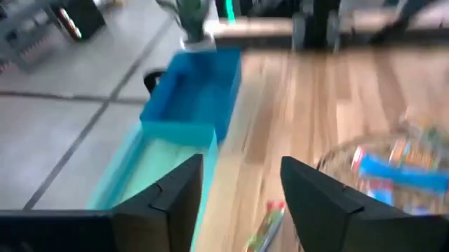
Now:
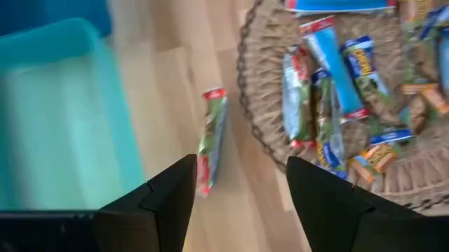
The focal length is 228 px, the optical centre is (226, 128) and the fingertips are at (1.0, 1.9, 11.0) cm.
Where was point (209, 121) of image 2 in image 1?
[265, 223]
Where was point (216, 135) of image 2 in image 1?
[266, 236]
